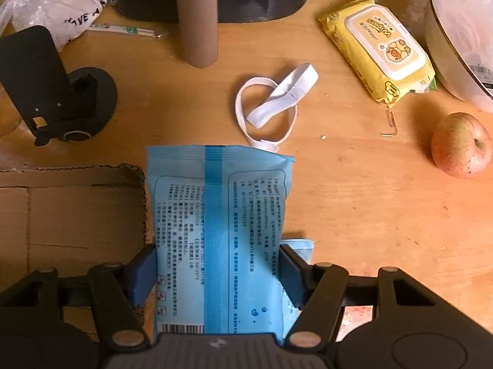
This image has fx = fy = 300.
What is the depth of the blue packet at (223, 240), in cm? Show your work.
Actual span ≈ 5.2 cm
Edge pixels: (155, 239), (279, 242)
Apparent span = √((279 − 155)² + (242 − 239)²) = 124 px
Distance from the camera = focal length × actual span / apparent span = 300 × 5.2 / 124 = 12.6 cm
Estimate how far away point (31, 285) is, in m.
0.071
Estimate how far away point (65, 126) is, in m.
0.250
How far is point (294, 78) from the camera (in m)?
0.281
